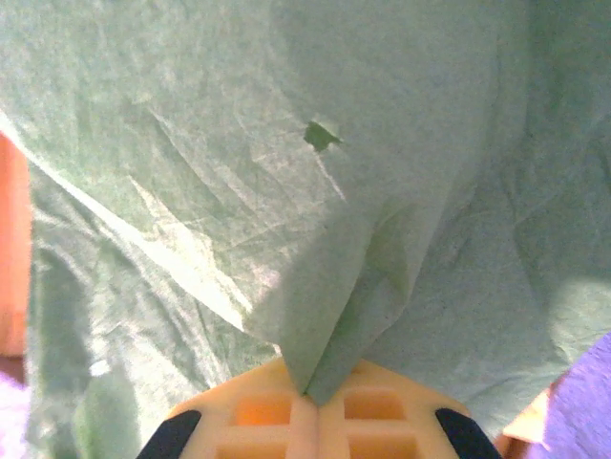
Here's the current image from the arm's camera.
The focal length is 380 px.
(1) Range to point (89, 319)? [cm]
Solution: 11.9 cm
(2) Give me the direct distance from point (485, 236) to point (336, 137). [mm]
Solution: 56 mm
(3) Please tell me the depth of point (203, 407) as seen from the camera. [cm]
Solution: 6.4 cm
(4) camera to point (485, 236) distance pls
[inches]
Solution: 4.5 in
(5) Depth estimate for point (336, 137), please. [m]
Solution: 0.094 m
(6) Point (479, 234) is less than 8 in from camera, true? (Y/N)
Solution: Y
